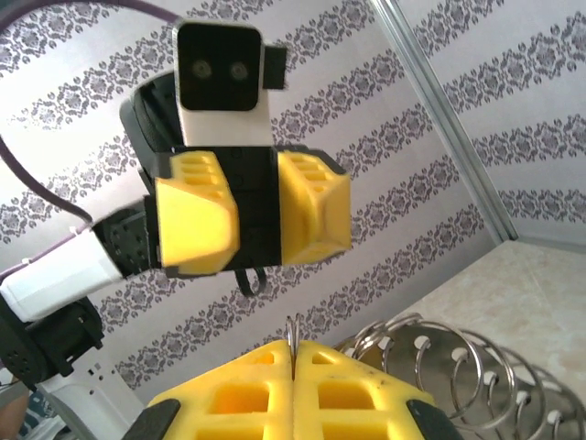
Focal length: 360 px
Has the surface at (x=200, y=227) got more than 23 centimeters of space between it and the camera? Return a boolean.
False

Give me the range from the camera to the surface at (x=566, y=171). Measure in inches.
That's 24.4 inches.

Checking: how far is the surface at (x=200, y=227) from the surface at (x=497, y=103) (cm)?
roughly 72.2 centimeters

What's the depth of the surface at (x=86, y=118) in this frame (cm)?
That's 72.6 centimeters.

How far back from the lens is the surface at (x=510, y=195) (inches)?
About 31.0 inches.

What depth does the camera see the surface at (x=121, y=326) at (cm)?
Roughly 77.4 centimeters from the viewpoint.

